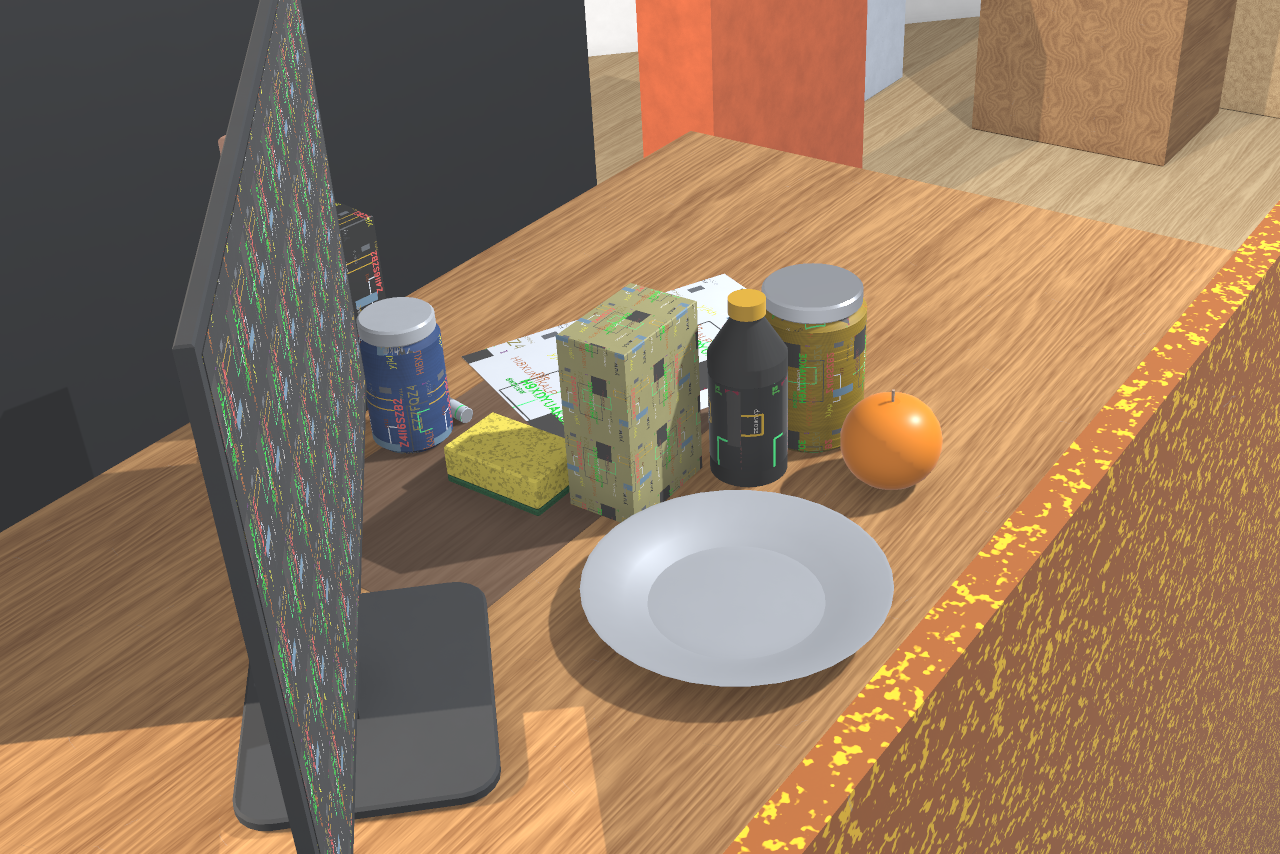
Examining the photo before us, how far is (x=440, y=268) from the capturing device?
6.024 feet

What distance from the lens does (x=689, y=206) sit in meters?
1.70

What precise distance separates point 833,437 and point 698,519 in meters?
0.16

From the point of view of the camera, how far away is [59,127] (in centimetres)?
135.8

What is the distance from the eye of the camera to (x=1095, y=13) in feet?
12.02

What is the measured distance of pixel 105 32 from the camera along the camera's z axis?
4.491 ft

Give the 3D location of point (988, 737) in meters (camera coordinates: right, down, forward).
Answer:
(0.135, 0.120, 0.587)

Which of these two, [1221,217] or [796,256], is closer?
[796,256]

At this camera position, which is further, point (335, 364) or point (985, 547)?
point (335, 364)

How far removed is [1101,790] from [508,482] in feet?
1.86

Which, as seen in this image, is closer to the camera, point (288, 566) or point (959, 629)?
point (959, 629)

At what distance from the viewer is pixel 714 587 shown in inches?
44.14

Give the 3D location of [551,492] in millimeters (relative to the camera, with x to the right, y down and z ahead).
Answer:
(-71, 53, 1217)

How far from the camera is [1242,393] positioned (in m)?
0.79

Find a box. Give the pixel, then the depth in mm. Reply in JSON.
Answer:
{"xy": [631, 401], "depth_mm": 1135}

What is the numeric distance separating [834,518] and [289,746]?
1.927 ft

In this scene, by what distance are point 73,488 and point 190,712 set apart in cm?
52.6

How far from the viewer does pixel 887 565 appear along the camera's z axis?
110.3 centimetres
